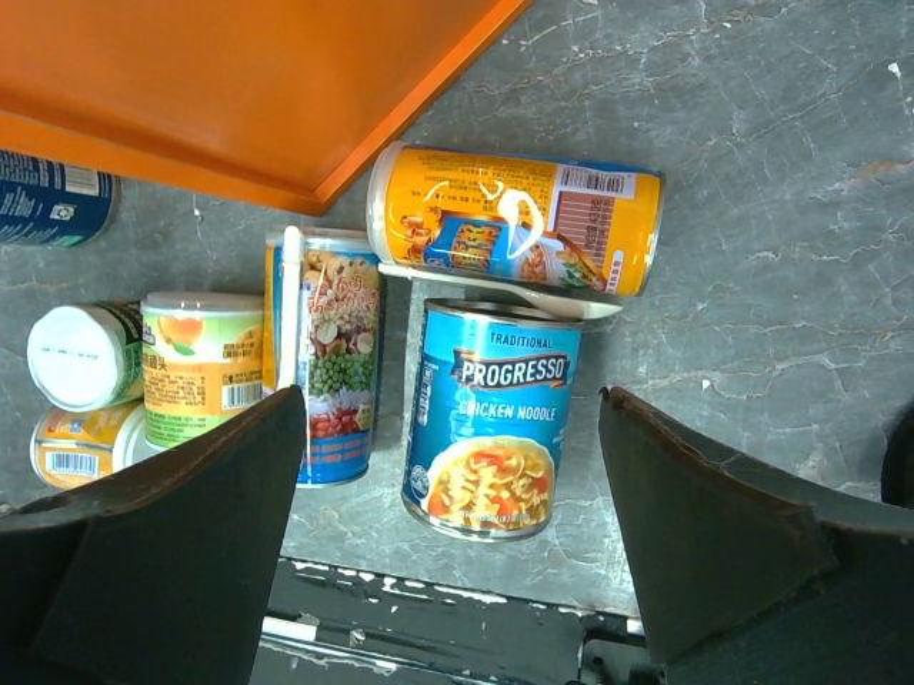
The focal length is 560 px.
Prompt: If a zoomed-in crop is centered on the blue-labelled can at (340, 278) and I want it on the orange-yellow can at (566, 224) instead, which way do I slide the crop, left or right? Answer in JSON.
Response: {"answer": "right"}

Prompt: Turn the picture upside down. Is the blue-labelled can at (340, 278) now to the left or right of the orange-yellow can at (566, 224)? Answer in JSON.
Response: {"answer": "right"}

